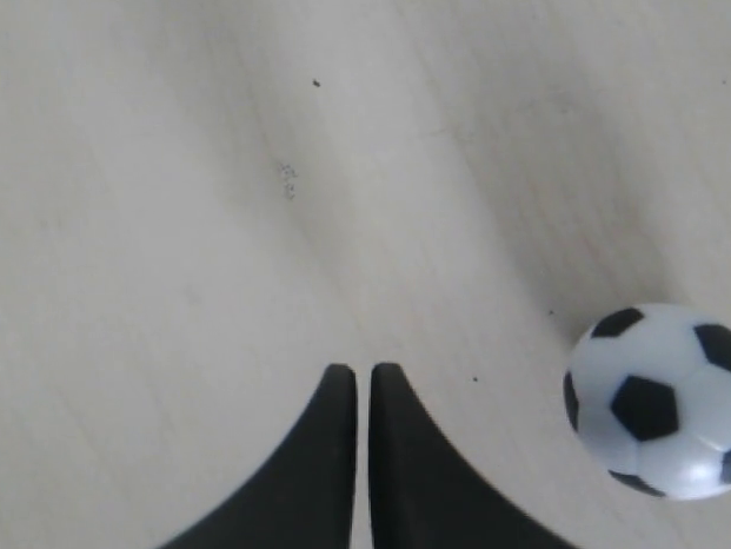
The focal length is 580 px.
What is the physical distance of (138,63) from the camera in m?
0.14

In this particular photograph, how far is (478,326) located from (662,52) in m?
0.07

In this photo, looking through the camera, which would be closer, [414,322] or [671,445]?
[671,445]

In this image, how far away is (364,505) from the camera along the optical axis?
109mm

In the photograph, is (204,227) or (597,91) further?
(204,227)

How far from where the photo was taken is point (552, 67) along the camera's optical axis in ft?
0.40

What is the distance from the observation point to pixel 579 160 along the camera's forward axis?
4.88 inches

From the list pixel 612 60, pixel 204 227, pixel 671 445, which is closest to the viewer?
pixel 671 445

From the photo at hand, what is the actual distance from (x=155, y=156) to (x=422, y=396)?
8.9cm

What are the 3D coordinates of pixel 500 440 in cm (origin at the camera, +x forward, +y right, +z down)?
(13.6, 3.1, 3.8)

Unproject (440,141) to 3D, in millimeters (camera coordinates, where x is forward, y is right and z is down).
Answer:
(130, 17, -30)

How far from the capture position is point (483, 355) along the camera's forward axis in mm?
134

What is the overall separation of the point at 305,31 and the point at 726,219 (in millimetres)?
100

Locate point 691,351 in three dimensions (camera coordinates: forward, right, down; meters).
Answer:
(0.096, 0.053, 0.012)

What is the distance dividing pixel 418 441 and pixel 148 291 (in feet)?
0.31

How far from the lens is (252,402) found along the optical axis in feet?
0.49

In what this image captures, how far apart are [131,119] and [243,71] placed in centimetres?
3.3

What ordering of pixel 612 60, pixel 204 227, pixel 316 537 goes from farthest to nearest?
pixel 204 227
pixel 612 60
pixel 316 537

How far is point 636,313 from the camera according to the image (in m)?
0.11

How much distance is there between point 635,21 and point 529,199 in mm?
41

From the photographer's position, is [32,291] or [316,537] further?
[32,291]

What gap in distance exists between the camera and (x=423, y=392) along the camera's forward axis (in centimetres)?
13.9

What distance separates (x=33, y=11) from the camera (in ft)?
0.49
